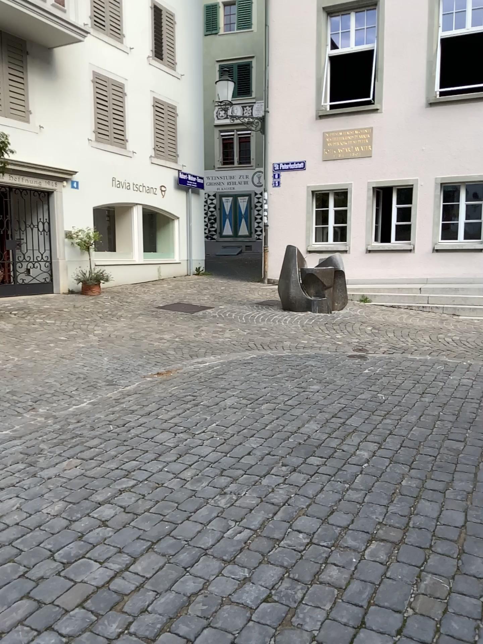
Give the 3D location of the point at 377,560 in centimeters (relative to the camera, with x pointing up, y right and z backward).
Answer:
(-106, 59, -235)

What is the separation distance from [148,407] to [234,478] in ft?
4.99

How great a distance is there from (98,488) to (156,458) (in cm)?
49

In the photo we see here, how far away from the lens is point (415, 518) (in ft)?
8.86

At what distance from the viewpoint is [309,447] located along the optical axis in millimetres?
3609

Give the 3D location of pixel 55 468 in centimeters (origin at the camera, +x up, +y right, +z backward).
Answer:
(-91, -115, -329)

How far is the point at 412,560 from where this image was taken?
2.35 m

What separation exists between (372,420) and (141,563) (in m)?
2.37

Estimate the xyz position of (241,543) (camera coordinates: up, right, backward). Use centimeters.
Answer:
(-103, 0, -247)

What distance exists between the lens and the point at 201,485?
3055mm

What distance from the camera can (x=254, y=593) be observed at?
2.12 meters

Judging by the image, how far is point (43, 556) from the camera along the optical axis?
238cm

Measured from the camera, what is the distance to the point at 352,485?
3.05 m

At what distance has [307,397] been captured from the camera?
476cm

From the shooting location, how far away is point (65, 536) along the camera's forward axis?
2541 millimetres

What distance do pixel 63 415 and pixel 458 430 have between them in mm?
3035
